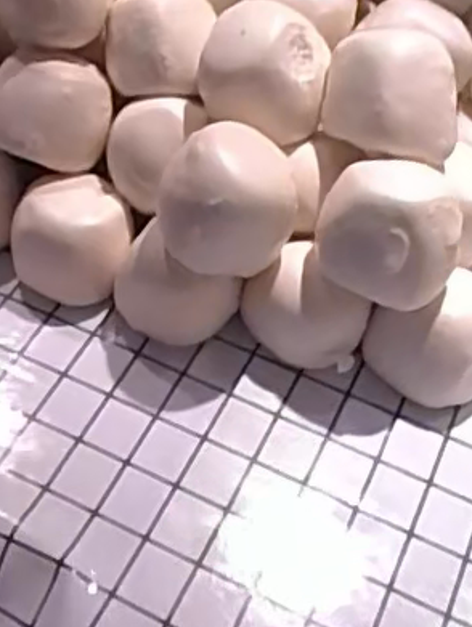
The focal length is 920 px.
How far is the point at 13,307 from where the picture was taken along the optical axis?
68.0 centimetres

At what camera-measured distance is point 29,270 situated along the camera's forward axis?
0.668 m

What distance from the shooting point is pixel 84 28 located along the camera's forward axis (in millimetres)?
658

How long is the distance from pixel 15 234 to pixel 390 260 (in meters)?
0.269

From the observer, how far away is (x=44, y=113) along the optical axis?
64.6 cm

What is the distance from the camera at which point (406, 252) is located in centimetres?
56.9

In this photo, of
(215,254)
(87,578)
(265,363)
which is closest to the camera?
(87,578)

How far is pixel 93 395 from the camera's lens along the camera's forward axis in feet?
2.069

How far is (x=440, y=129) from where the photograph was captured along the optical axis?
1.959 ft

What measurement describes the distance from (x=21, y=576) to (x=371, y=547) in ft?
0.702

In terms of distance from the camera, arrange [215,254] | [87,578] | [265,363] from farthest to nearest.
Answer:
[265,363], [215,254], [87,578]

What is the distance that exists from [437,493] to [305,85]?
0.279 m

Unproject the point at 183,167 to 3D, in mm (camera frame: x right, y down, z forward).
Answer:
(-33, -92, 584)

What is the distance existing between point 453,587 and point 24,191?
40.0 cm

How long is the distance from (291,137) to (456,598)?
1.037 feet

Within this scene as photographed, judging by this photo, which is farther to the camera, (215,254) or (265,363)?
(265,363)

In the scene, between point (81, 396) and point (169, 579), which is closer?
point (169, 579)

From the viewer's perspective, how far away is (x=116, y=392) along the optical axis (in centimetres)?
63.4

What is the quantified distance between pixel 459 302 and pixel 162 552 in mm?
264

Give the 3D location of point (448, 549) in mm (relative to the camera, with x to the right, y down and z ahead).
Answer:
(131, 146, 574)

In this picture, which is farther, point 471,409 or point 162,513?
point 471,409

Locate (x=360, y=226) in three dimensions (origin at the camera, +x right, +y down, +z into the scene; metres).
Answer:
(0.075, -0.053, 0.565)

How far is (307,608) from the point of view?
539mm
